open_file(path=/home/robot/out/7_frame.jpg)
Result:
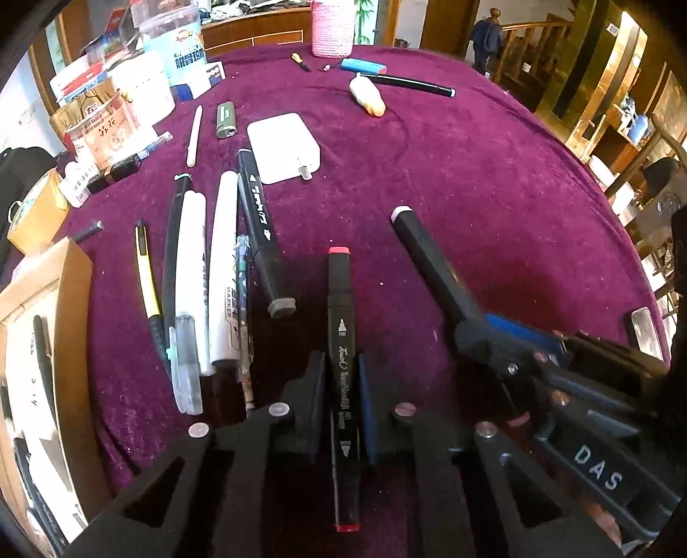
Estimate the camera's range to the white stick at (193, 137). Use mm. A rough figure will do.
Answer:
207
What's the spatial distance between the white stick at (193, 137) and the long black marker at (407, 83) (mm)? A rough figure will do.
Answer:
289
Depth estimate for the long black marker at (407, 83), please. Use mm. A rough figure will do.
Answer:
281
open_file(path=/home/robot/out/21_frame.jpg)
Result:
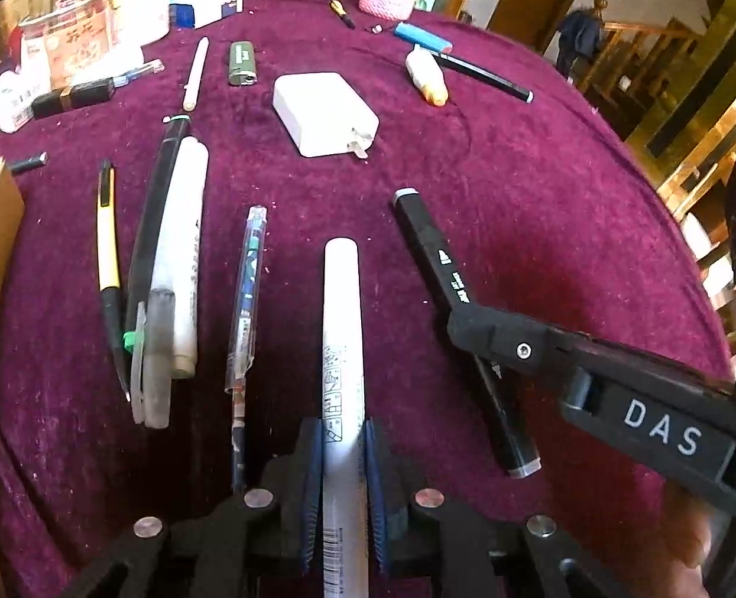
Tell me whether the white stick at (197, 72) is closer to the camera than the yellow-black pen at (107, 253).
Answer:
No.
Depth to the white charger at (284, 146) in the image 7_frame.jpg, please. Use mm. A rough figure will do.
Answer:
166
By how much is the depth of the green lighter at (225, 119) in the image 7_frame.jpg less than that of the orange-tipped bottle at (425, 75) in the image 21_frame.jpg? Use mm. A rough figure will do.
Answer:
60
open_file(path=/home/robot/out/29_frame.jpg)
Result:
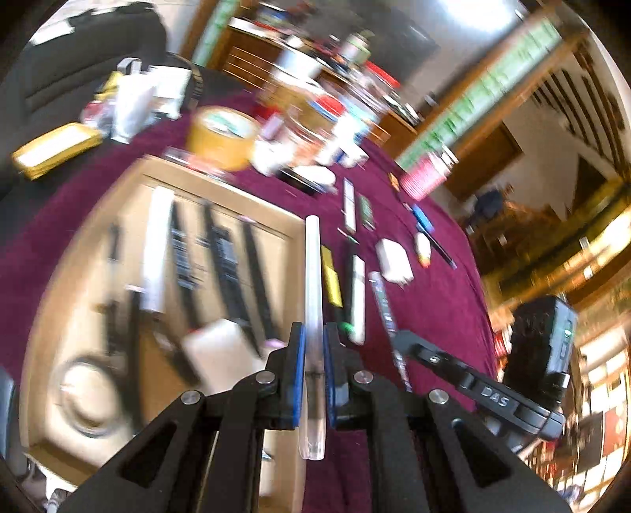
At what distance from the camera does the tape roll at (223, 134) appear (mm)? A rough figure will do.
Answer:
264
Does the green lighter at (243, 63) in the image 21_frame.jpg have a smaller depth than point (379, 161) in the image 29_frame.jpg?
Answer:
Yes.
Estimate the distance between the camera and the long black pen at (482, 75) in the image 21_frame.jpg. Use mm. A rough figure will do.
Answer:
339
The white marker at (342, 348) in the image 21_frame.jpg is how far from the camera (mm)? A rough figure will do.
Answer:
128
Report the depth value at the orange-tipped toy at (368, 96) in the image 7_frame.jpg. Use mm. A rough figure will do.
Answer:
228
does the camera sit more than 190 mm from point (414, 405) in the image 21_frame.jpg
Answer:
No.
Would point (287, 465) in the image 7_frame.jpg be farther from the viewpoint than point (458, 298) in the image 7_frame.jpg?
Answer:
No.
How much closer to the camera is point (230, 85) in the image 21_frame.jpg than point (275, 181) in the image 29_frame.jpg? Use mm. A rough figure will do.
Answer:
131
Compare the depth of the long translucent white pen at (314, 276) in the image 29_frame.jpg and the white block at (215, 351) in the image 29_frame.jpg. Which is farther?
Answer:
white block
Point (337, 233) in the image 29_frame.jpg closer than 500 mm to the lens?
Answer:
Yes.
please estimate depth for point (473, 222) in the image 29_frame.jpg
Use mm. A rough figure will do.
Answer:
2933
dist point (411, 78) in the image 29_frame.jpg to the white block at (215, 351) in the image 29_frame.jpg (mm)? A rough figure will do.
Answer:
4441
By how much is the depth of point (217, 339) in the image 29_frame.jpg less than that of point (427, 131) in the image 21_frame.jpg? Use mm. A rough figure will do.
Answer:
78
